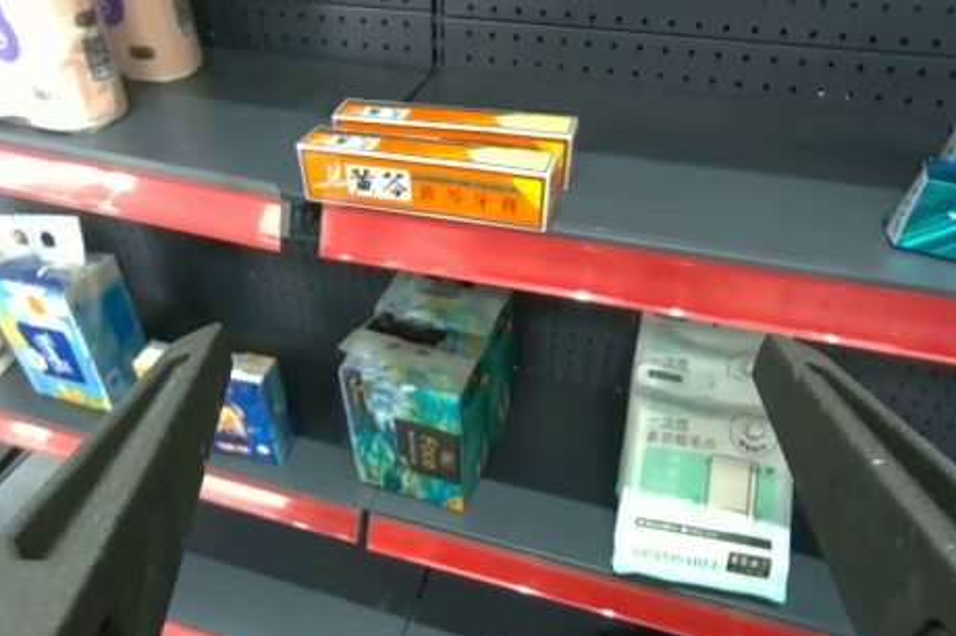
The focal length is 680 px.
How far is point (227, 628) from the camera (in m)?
1.024
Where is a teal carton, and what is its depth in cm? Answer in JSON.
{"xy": [431, 356], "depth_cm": 67.0}
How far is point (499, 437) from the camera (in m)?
0.855
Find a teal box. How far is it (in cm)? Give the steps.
Position in the image: (61, 304)
Opposite edges: (17, 354), (130, 297)
Span in the image = √((130 - 17)² + (354 - 297)²) = 127 px
Physical span ≈ 15.2 cm
Distance = focal length × physical span / span in the image = 680 × 15.2 / 127 = 81.4 cm
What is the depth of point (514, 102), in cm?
64.2
